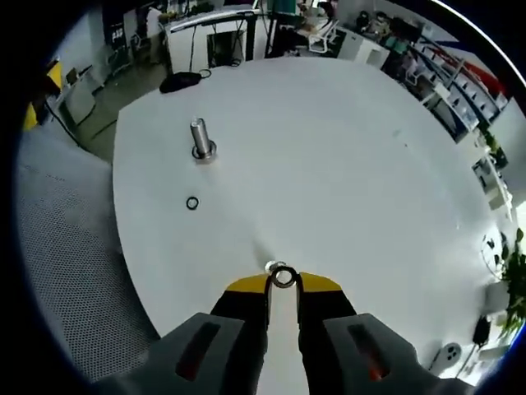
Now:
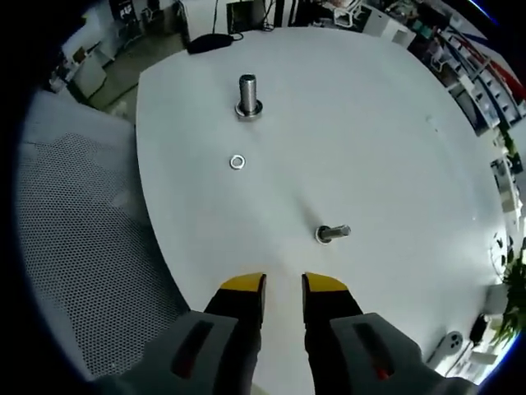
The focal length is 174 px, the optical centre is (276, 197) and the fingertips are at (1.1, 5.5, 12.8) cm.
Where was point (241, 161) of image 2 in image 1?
[197, 202]
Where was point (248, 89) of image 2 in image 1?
[199, 133]
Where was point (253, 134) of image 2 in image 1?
[208, 175]
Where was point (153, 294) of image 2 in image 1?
[127, 320]
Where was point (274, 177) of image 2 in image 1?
[225, 216]
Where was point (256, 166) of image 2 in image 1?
[210, 206]
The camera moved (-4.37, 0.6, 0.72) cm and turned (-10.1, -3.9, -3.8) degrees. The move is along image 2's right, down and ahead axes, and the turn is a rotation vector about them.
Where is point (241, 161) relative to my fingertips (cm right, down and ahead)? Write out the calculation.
Match in image 1: (197, 202)
Lens distortion: too large to triangulate
Estimated depth ≈ 19.9 cm
Right of the camera = (x − centre x) × depth ÷ focal length = (241 − 276) × 19.9 ÷ 174 = -4.0 cm
Down from the camera = (y − centre y) × depth ÷ focal length = (161 − 197) × 19.9 ÷ 174 = -4.1 cm
From the fingertips = (right, down, depth) − fingertips = (-4.0, -4.1, 19.9) − (1.1, 5.5, 12.8) = (-5.1, -9.6, 7.1) cm
Would the fingertips close on that exact spot? no
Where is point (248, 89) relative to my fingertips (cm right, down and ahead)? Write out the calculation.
Match in image 1: (199, 133)
Lens distortion: too large to triangulate
Estimated depth ≈ 16.6 cm
Right of the camera ≈ -3.1 cm
Down from the camera ≈ -12.2 cm
From the fingertips = (right, down, depth) − fingertips = (-3.1, -12.2, 16.6) − (1.1, 5.5, 12.8) = (-4.2, -17.7, 3.8) cm
Would the fingertips close on that exact spot? no
